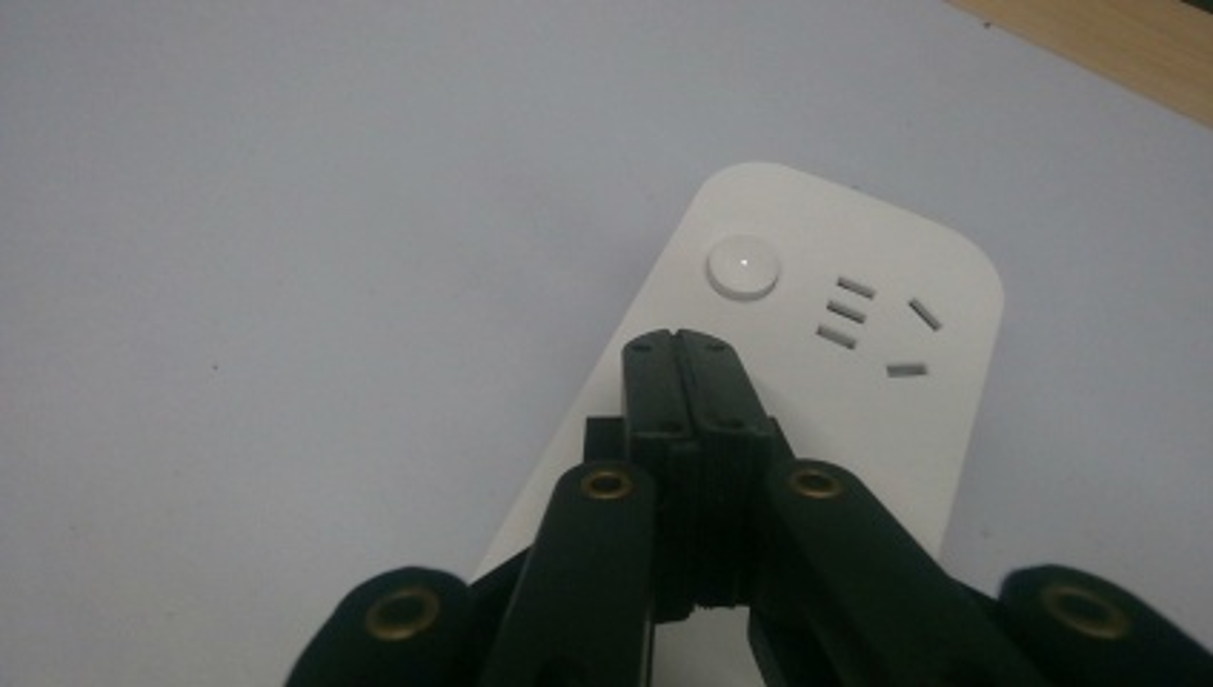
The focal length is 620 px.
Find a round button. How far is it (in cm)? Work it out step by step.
Position in the image: (745, 264)
Edge pixels: (708, 267), (779, 267)
Apparent span = 779 − 708 = 71 px
True span ≈ 1.5 cm
Depth = focal length × true span ÷ apparent span = 620 × 1.5 ÷ 71 = 13.1 cm
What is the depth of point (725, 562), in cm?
7.2
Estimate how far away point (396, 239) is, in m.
0.17
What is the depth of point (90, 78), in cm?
19.9
